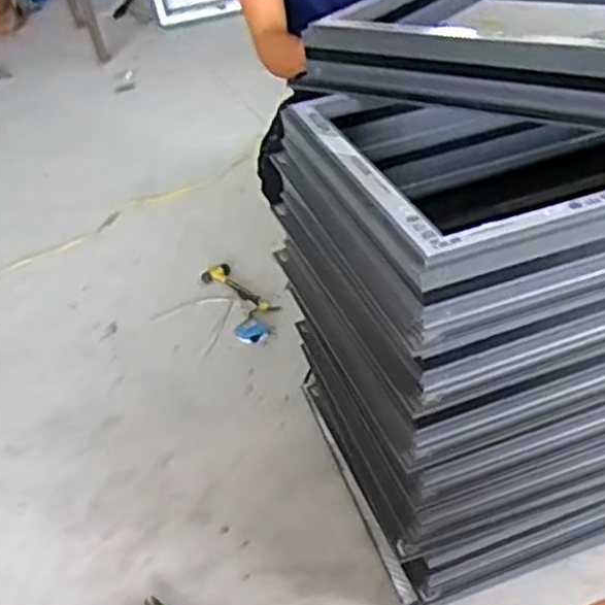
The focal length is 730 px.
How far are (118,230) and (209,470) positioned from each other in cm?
105.5

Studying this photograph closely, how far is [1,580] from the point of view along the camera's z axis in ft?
4.004

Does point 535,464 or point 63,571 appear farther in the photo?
point 63,571

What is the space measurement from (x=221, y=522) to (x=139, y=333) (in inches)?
26.37

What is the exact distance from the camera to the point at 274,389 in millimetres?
1587

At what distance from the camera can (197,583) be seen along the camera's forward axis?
118.4 centimetres

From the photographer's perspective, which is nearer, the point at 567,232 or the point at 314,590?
the point at 567,232

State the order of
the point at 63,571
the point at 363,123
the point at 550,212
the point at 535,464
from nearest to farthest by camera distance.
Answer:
the point at 550,212 → the point at 535,464 → the point at 363,123 → the point at 63,571

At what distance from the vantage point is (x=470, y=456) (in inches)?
33.40

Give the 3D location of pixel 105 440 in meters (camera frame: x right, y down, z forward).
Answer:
(-0.397, 0.283, 1.500)

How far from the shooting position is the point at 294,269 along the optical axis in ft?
3.912

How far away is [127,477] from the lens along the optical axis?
4.602 feet

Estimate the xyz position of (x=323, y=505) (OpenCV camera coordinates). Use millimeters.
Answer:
(36, 369, 1297)

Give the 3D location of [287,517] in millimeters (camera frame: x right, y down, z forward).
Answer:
(-29, 384, 1274)

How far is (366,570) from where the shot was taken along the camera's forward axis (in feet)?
3.823

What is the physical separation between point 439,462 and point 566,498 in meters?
0.284

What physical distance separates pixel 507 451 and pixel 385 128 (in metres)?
0.522

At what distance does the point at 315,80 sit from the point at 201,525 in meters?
0.761

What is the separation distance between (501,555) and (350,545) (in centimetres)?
29.7

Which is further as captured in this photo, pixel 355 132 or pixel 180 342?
pixel 180 342

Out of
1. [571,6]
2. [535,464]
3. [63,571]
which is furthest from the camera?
[571,6]

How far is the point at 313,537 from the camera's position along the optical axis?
1236 millimetres

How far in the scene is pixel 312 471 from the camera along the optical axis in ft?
4.491
